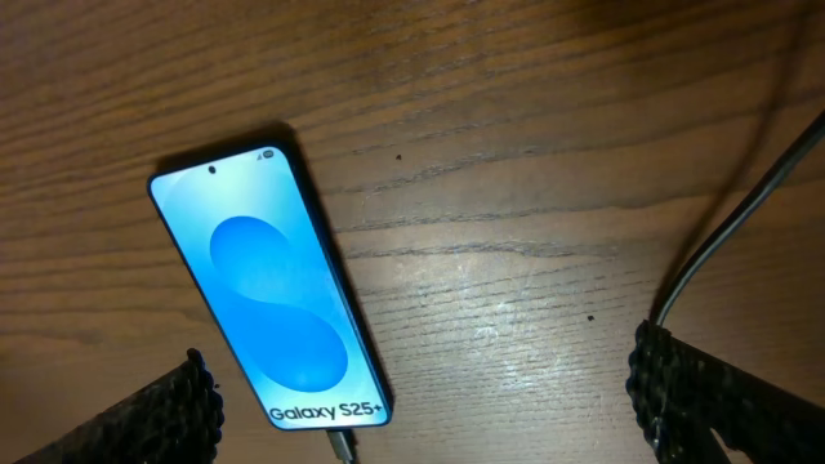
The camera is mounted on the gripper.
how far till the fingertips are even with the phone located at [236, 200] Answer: 0.096 m
